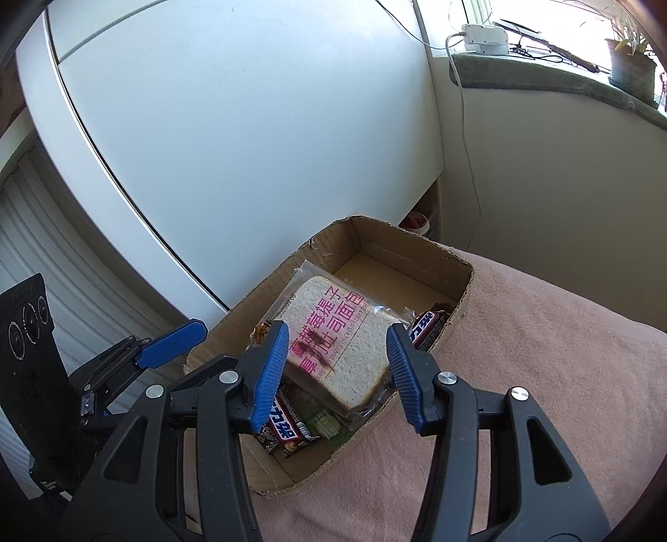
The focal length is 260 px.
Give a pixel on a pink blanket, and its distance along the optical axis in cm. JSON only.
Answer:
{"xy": [542, 375], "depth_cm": 16.0}

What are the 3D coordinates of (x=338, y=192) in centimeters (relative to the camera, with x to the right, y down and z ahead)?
(0.6, -10.7, 37.8)

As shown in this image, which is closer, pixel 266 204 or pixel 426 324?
pixel 426 324

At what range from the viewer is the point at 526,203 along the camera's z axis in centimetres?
48.3

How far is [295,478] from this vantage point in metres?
0.166

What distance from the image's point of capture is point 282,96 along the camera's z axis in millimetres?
253

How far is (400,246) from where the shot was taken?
0.267m

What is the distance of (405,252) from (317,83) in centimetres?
24.4

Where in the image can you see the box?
[459,300]

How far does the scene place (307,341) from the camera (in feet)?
0.627

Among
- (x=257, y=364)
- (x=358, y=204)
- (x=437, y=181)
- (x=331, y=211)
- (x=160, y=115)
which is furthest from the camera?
(x=437, y=181)

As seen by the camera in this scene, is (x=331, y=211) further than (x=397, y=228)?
Yes

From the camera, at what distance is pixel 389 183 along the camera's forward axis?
468 mm

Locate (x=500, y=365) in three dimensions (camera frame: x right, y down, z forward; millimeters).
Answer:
(151, 94, 185)

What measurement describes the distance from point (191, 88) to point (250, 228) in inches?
6.94

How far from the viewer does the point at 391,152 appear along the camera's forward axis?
44.1 centimetres

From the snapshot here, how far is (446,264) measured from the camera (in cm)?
22.3

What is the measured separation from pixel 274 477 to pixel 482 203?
70.1 centimetres

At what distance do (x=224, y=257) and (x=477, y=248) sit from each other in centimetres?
69.4
